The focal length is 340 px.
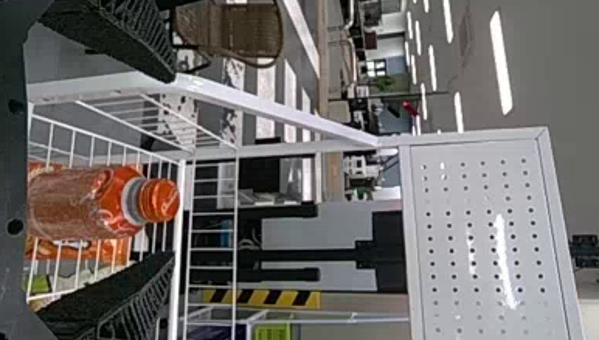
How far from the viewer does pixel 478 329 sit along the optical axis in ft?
1.33

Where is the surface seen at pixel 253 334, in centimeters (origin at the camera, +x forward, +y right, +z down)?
(179.8, -24.3, 87.6)

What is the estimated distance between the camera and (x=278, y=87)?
4198 mm

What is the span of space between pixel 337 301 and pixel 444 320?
1.74m

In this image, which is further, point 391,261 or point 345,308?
point 345,308

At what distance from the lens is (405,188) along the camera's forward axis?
454mm

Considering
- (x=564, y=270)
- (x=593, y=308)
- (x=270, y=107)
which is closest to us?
(x=270, y=107)

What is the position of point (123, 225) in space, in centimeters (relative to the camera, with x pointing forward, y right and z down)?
(28.6, -14.8, 4.7)

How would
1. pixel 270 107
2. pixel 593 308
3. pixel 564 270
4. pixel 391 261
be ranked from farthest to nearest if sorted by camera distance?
pixel 593 308 > pixel 391 261 > pixel 564 270 > pixel 270 107

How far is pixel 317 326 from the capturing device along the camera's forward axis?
2029mm

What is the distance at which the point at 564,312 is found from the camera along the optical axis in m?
0.39

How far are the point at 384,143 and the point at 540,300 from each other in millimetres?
271

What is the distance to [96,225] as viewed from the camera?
0.914ft

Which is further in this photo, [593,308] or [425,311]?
[593,308]

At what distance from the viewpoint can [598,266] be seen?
111.3cm

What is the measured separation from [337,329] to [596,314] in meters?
1.37

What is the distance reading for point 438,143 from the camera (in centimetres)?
45.5

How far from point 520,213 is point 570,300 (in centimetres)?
11.2

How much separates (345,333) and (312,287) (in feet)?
1.04

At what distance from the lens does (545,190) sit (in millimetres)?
413

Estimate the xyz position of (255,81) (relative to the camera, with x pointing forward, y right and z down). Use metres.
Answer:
(3.427, -0.448, -0.902)

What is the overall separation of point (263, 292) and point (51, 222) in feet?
6.40

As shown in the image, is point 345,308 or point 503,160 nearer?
point 503,160
